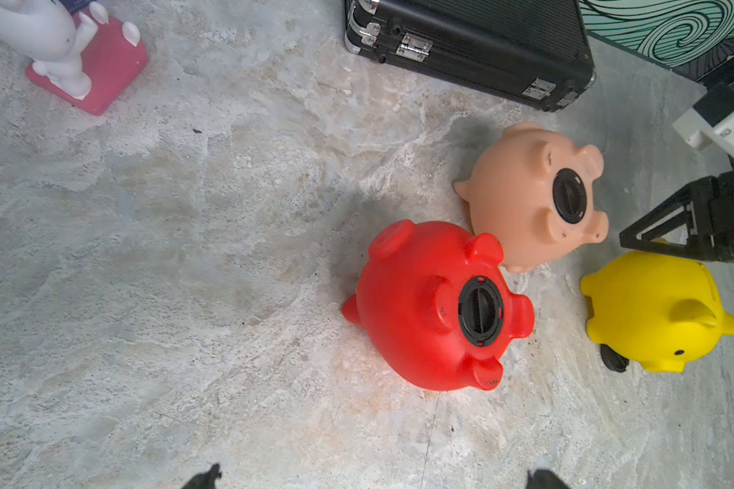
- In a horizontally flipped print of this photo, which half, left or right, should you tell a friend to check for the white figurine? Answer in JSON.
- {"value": "right"}
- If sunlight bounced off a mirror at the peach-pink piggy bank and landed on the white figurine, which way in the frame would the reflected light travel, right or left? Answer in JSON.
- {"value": "left"}
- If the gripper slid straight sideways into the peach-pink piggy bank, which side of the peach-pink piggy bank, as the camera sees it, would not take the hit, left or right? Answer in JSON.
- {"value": "right"}
